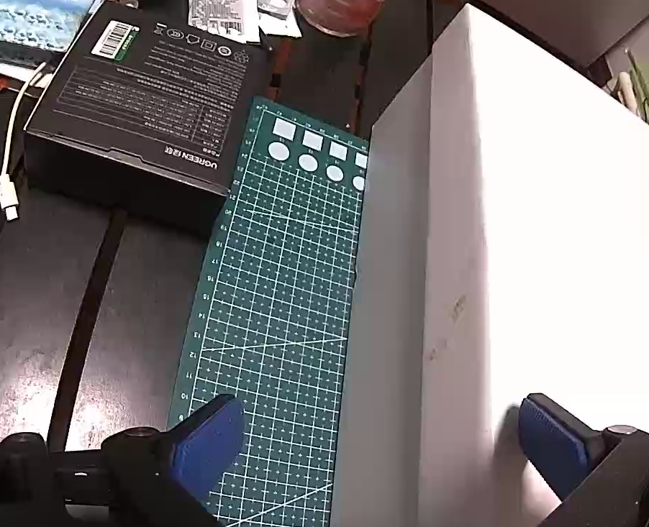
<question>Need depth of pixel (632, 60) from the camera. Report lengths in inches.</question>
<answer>About 45.5 inches.</answer>
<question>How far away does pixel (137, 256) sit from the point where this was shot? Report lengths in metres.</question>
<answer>About 0.251 metres.</answer>
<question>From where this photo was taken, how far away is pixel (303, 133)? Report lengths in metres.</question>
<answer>About 0.326 metres.</answer>
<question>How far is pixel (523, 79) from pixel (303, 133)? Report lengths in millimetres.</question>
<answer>About 138 millimetres.</answer>
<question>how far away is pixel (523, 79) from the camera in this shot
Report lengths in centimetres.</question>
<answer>About 24.9 centimetres.</answer>
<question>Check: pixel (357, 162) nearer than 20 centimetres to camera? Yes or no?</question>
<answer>No.</answer>
